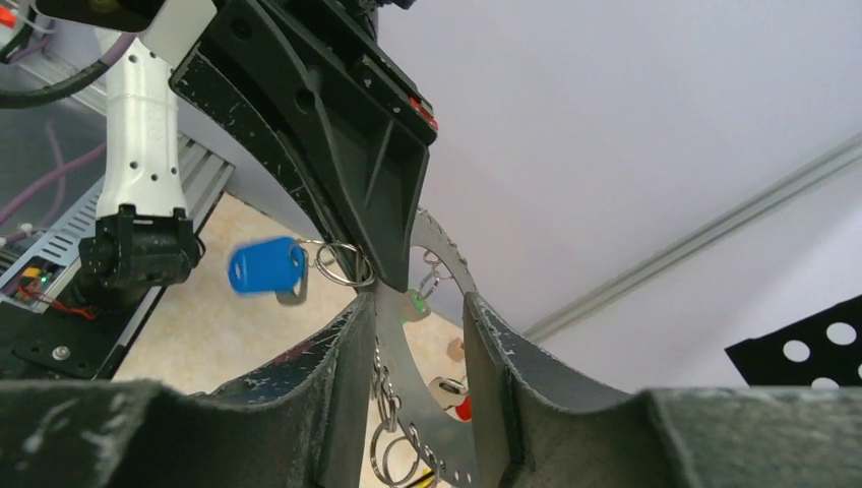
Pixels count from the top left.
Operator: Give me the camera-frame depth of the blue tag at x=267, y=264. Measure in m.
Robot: 0.177
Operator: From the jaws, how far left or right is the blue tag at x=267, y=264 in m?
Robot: left: 0.062
